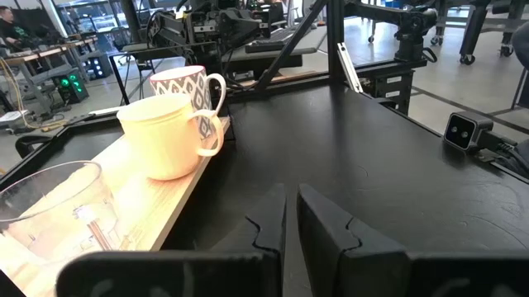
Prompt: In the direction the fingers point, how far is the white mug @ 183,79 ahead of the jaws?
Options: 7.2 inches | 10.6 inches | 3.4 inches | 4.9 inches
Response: 10.6 inches

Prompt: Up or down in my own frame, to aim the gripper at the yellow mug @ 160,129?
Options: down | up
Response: down

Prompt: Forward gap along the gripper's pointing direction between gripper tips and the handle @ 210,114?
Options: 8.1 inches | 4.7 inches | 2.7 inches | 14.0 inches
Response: 8.1 inches

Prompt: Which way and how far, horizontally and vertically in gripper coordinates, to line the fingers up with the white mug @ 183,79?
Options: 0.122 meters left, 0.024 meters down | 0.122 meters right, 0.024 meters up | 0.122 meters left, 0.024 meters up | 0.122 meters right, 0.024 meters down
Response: 0.122 meters left, 0.024 meters up

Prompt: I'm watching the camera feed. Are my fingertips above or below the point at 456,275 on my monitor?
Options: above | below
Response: above

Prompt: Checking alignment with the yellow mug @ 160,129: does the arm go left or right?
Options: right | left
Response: left

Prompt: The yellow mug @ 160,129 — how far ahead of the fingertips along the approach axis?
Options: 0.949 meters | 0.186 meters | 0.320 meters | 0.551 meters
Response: 0.186 meters

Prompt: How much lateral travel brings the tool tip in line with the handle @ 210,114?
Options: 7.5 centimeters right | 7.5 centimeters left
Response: 7.5 centimeters left

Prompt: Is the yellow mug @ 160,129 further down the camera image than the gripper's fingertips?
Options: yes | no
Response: no

